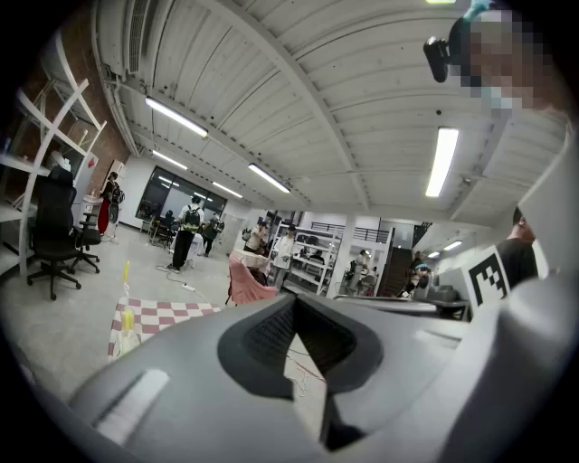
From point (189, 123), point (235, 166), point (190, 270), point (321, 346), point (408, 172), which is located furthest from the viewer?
point (235, 166)

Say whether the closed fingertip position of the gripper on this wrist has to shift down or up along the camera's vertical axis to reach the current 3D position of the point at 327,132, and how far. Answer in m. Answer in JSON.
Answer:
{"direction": "up", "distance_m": 1.300}

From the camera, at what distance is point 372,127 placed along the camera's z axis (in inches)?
53.37

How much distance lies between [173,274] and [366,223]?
615.1cm

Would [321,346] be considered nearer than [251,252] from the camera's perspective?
Yes

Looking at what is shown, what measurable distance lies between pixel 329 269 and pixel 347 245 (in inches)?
32.05

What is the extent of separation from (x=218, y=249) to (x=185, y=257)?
274.6 centimetres

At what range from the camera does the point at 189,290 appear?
1.850 meters

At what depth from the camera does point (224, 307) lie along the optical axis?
1.814 meters

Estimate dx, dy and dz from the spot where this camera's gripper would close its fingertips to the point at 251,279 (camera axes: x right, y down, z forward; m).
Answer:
(-0.512, 0.573, 1.482)

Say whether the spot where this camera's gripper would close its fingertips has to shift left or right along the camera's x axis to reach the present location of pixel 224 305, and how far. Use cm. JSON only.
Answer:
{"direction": "left", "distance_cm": 107.8}

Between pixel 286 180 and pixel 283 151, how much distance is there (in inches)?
44.02

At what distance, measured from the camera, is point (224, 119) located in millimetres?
1827

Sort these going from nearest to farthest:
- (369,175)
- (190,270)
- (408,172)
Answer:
(408,172) → (369,175) → (190,270)

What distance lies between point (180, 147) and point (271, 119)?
10.661ft

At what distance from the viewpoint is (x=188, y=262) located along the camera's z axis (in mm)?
2924

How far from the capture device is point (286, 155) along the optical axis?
8.346ft

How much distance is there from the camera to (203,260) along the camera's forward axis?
371.8 centimetres

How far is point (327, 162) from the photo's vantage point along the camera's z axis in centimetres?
237.6

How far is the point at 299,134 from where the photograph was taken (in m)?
1.896

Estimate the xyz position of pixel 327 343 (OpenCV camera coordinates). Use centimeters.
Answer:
(2.2, 7.1, 6.9)

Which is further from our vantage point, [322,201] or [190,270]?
[322,201]

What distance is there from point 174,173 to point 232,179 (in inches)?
96.12

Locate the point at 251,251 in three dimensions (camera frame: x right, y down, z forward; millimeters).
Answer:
(-1092, 618, 3629)

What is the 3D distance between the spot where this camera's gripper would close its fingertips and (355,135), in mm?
2199

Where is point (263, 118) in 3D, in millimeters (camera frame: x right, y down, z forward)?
(-427, -1701, 1713)

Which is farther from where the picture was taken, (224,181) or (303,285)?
(224,181)
